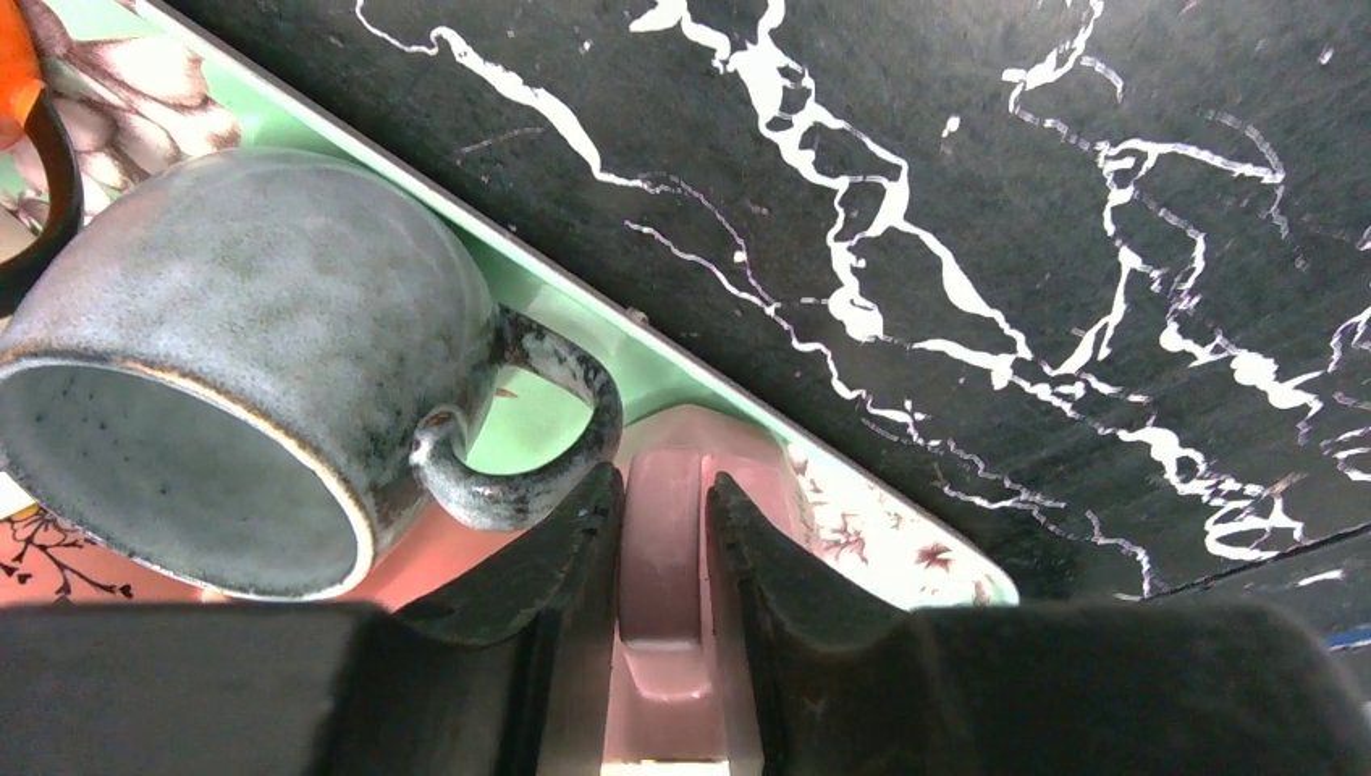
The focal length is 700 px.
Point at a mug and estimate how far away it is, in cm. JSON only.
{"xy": [259, 340], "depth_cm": 12.8}
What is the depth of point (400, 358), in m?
0.146
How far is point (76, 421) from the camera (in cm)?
14.9
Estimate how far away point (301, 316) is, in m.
0.134
